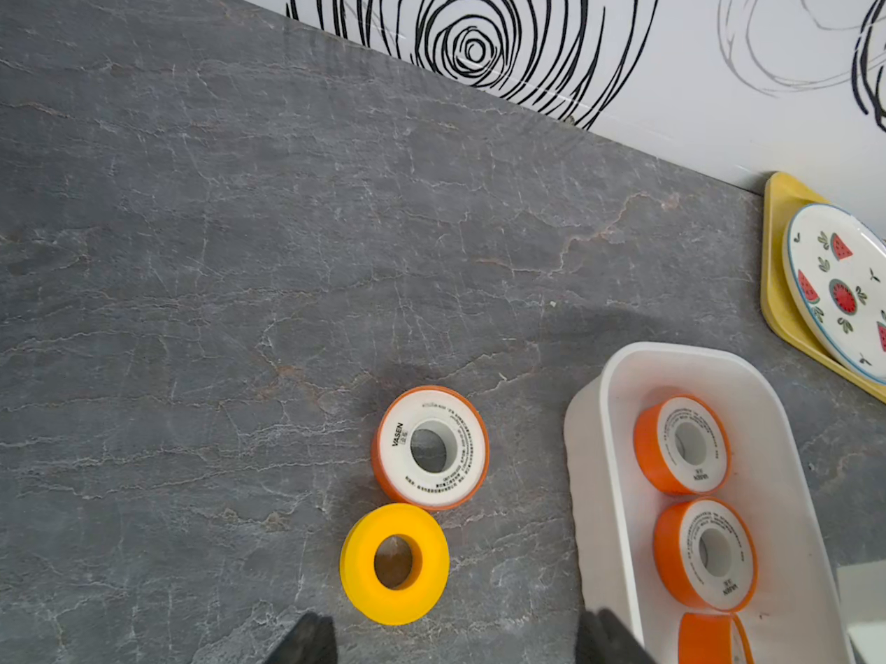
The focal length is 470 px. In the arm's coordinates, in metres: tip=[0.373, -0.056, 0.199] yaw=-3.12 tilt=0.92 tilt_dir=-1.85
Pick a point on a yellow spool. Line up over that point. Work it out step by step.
Yellow spool: at (391, 607)
Spot straight below the gripper: (332, 594)
Offset right in the image ≈ 0.028 m
Offset up in the image ≈ -0.006 m
Image right, in the arm's axes = (cos(yaw), sin(yaw)) = (cos(-3.12), sin(-3.12)) = (-1.000, -0.022)
Image up, in the arm's axes = (-sin(yaw), cos(yaw)) = (0.022, -1.000)
Move = offset right × image right + offset up × image up = 0.028 × (-1.000, -0.022) + (-0.006) × (0.022, -1.000) = (-0.028, 0.005) m
New position = tip + move = (0.373, -0.056) + (-0.028, 0.005) = (0.345, -0.051) m
Distance to move = √((-0.028)² + 0.005²) = 0.028 m
Lined up to begin with (within 0.02 m)? 0.028 ≥ 0.02, so no
